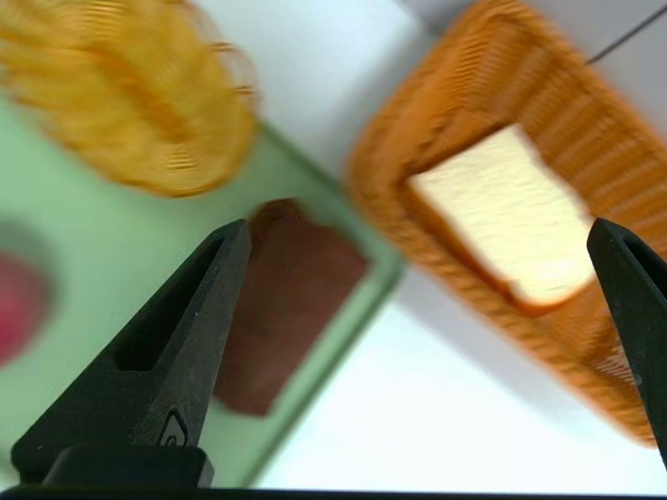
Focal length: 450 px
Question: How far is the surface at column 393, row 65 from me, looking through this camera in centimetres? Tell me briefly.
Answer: Roughly 37.5 cm.

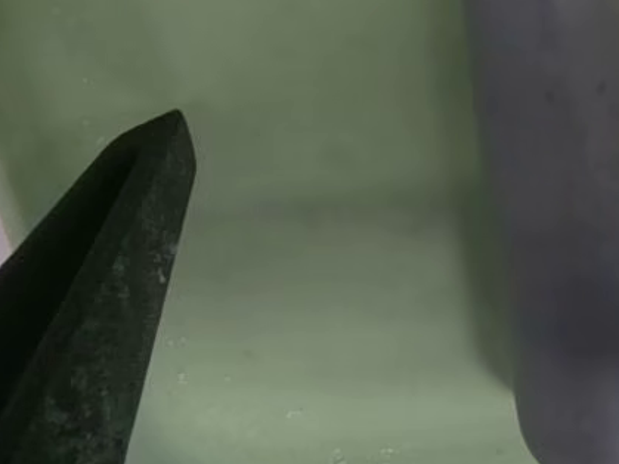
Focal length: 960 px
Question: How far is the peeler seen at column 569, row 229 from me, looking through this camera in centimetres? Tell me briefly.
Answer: Roughly 11.5 cm.

